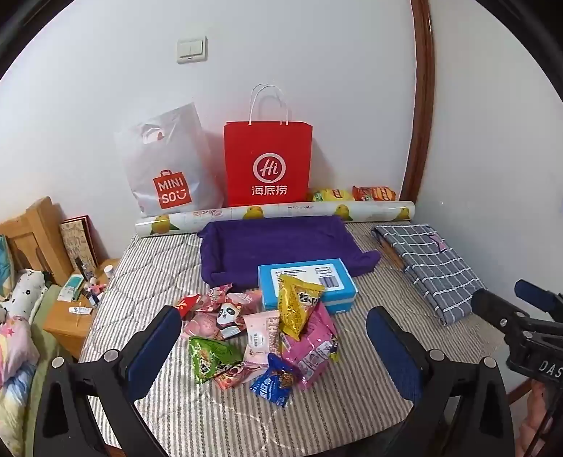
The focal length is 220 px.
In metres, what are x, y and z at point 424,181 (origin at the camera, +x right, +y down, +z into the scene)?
(0.565, -0.195, 0.733)

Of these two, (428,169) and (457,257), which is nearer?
(457,257)

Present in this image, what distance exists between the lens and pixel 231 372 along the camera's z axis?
0.807 ft

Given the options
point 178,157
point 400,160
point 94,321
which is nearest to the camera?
point 94,321

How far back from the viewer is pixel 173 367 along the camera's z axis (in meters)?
0.25

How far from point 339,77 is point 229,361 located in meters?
0.77

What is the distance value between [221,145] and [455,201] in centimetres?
79.0

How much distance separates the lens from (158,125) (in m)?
0.41

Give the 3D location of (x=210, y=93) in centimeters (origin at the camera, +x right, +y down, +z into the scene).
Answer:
(-20.1, -39.3, 53.4)

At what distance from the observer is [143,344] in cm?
6.6

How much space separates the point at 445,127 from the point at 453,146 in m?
0.08

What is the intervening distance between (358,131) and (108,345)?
0.88m

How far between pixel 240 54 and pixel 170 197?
0.46m

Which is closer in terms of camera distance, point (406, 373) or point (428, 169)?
point (406, 373)

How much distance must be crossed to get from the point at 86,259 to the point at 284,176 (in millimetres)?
800

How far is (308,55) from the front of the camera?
1.713ft

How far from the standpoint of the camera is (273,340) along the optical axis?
278 millimetres

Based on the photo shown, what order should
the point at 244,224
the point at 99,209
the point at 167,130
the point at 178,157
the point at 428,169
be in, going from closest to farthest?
1. the point at 167,130
2. the point at 178,157
3. the point at 244,224
4. the point at 99,209
5. the point at 428,169

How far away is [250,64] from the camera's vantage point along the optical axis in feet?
1.68

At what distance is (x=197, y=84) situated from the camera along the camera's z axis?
0.51 meters

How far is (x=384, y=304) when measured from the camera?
15.19 inches

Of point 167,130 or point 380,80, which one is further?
point 380,80

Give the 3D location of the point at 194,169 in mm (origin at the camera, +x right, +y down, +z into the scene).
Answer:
(-211, -146, 501)
